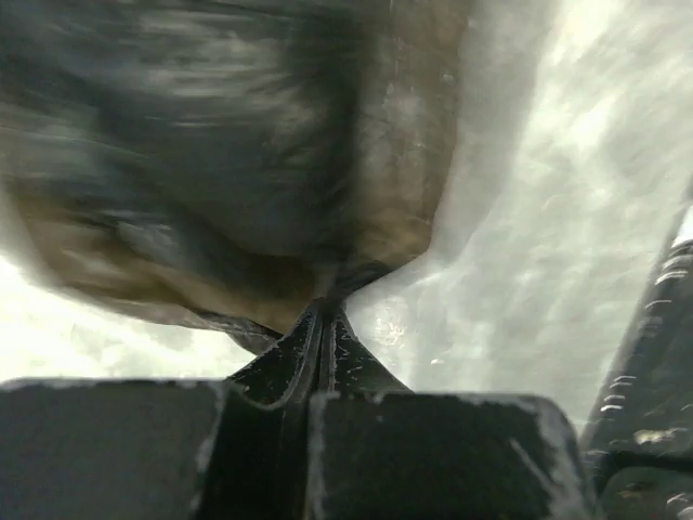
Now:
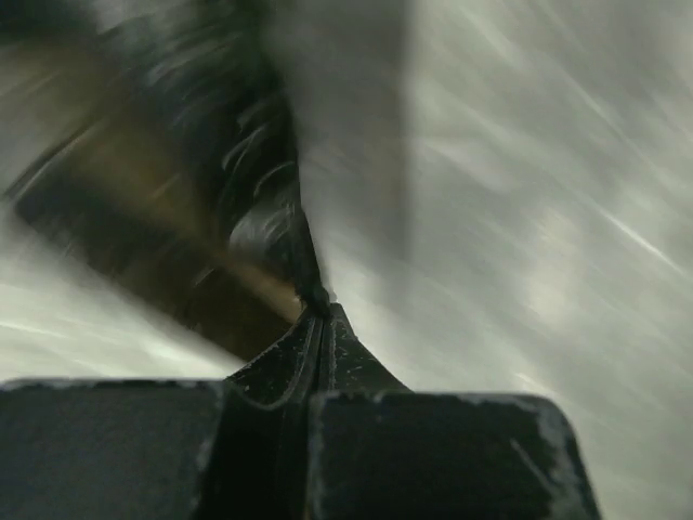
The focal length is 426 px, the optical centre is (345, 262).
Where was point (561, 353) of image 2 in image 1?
[485, 265]
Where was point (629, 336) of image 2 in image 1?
[555, 248]
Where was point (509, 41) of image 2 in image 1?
out of view
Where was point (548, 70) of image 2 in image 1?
out of view
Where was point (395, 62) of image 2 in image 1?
out of view
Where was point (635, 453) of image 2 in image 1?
[535, 372]
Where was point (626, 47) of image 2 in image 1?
out of view
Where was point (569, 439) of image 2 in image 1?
on the gripper
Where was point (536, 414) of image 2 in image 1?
on the gripper
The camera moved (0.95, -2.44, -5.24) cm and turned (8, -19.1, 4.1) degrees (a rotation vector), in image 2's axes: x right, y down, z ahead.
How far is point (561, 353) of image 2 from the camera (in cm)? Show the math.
Same point in image 1: (485, 265)
Lens distortion: small
Corrected for the turn = (485, 265) rotated by (-8, 19.1, -4.1) degrees = (674, 314)
Shift in x = 674 − 561 = 113 px
Pixels from centre = 674 − 345 = 329 px
Depth = (focal length × move right − pixels from centre × move ahead) ÷ shift = (426 × 0.95 − 329 × (-5.24)) ÷ 113 = (404.7 − (-1723.96)) ÷ 113 = 2128.66 ÷ 113 = 18.8 cm
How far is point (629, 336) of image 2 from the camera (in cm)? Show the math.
Same point in image 1: (555, 248)
Lens distortion: small
Corrected for the turn = (555, 248) rotated by (-8, 19.1, -4.1) degrees = (777, 287)
Shift in x = 777 − 629 = 148 px
Pixels from centre = 777 − 345 = 432 px
Depth = (focal length × move right − pixels from centre × move ahead) ÷ shift = (426 × 0.95 − 432 × (-5.24)) ÷ 148 = (404.7 − (-2263.68)) ÷ 148 = 2668.38 ÷ 148 = 18.0 cm
